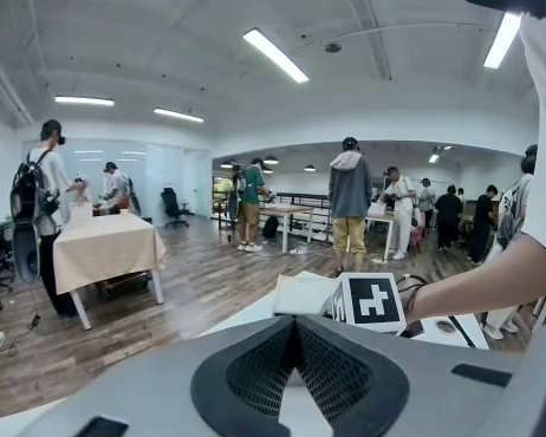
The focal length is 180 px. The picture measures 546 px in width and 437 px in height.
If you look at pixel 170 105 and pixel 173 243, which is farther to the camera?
pixel 170 105

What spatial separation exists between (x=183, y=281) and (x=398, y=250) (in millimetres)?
3352

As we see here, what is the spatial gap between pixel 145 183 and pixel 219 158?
234.0 centimetres

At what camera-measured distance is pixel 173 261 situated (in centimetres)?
254.7

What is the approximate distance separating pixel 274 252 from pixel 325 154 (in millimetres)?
3412

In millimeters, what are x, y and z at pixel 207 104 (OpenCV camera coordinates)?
(-1990, -3367, 4745)

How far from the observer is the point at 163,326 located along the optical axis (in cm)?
124.4

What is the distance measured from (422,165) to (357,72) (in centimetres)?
377.5

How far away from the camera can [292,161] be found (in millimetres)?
5633

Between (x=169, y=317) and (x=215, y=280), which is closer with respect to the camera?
(x=169, y=317)

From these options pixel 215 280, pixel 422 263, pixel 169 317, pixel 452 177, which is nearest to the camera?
pixel 169 317

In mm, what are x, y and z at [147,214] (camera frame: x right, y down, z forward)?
(-3574, -148, 4617)

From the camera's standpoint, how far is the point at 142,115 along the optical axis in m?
3.962

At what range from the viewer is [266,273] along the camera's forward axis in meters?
2.315

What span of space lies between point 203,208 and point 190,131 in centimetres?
255.3

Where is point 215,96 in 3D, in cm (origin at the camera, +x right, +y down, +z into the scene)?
(-161.3, -332.0, 432.1)

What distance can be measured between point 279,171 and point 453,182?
5689 mm

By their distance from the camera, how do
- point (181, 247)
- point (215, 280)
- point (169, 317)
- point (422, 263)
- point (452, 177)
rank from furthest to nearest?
point (452, 177) → point (181, 247) → point (422, 263) → point (215, 280) → point (169, 317)

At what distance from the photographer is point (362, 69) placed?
8.236 feet

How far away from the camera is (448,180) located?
3.969m

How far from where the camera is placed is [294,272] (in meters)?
2.339

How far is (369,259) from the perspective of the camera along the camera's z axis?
2733mm

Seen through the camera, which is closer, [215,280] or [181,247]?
[215,280]
